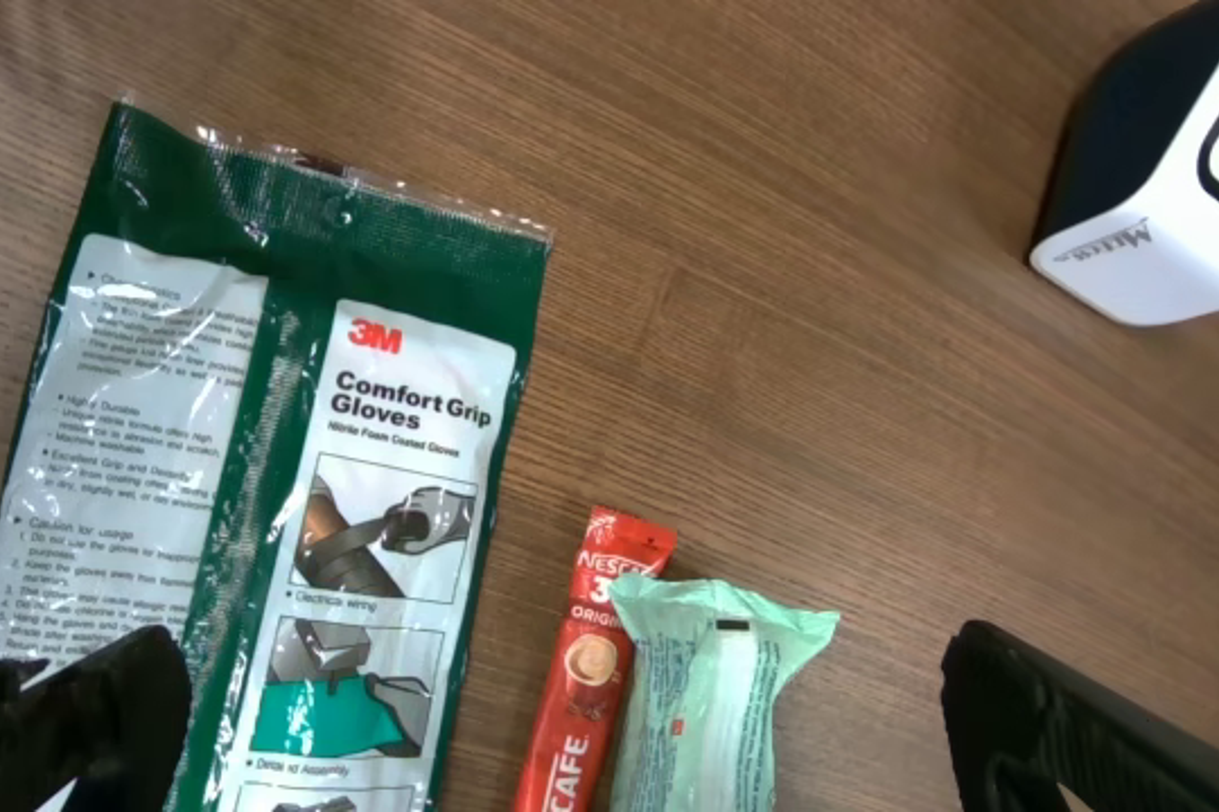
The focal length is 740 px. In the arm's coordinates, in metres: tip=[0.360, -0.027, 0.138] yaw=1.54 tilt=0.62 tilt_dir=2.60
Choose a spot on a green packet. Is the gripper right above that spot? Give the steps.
Green packet: at (281, 364)
Spot straight below the gripper: (417, 549)
Error right in the picture ≈ -0.042 m
Error up in the picture ≈ 0.055 m
Picture right, in the arm's axes = (cos(yaw), sin(yaw)) = (cos(1.54), sin(1.54)) = (0.031, 1.000)
Picture up, in the arm's axes = (-sin(yaw), cos(yaw)) = (-1.000, 0.031)
Move = error right * picture right + error up * picture up = -0.042 * (0.031, 1.000) + 0.055 * (-1.000, 0.031) = (-0.056, -0.040) m
Goal = tip + move = (0.360, -0.027) + (-0.056, -0.040) = (0.304, -0.067) m
Distance to move = sqrt((-0.056)^2 + (-0.040)^2) = 0.069 m
Lined up (within 0.02 m)? 0.069 >= 0.02, so no
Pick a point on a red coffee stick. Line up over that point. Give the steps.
Red coffee stick: at (626, 542)
Spot straight below the gripper: (417, 549)
Error right in the picture ≈ 0.071 m
Error up in the picture ≈ 0.000 m
Picture right, in the arm's axes = (cos(yaw), sin(yaw)) = (cos(1.54), sin(1.54)) = (0.031, 1.000)
Picture up, in the arm's axes = (-sin(yaw), cos(yaw)) = (-1.000, 0.031)
Move = error right * picture right + error up * picture up = 0.071 * (0.031, 1.000) + 0.000 * (-1.000, 0.031) = (0.002, 0.071) m
Goal = tip + move = (0.360, -0.027) + (0.002, 0.071) = (0.362, 0.044) m
Distance to move = sqrt(0.002^2 + 0.071^2) = 0.071 m
Lined up already (within 0.02 m)? 0.071 >= 0.02, so no
